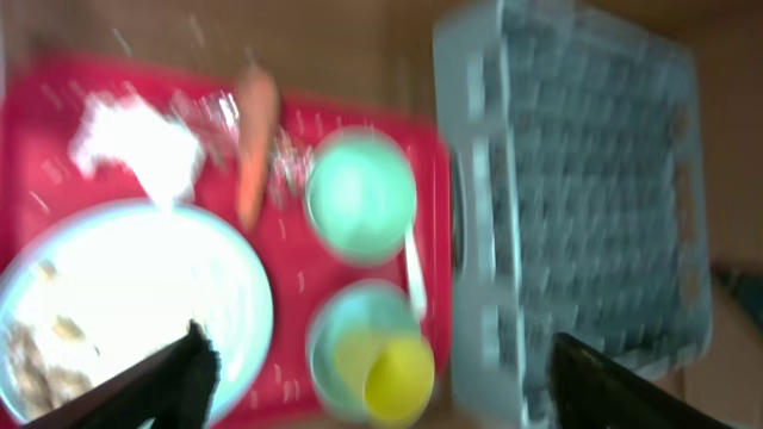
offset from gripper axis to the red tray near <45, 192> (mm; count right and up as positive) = -246, -36
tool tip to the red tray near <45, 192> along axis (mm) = 187
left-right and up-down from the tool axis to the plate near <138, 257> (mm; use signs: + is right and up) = -193, -92
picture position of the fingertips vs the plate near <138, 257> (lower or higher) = lower
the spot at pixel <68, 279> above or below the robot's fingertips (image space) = above
